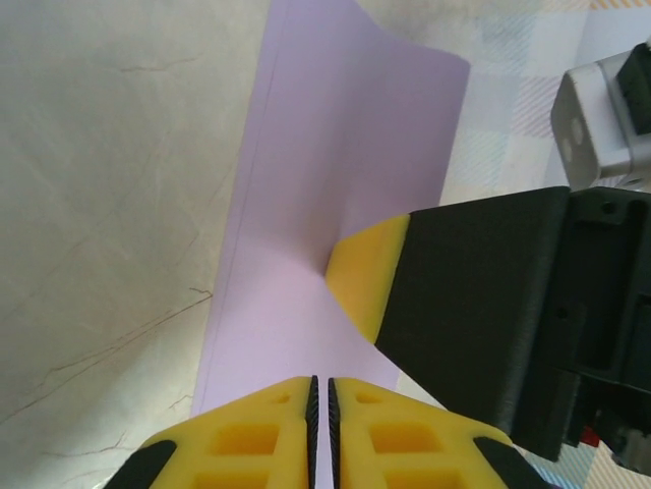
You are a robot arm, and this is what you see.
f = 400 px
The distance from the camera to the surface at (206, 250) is 97 millimeters.
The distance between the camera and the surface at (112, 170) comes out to 74 millimeters.
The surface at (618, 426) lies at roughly 93 millimeters from the camera.
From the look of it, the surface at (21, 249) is 65 millimeters from the camera.
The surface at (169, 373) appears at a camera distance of 97 millimeters.
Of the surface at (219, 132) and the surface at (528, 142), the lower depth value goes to the surface at (219, 132).
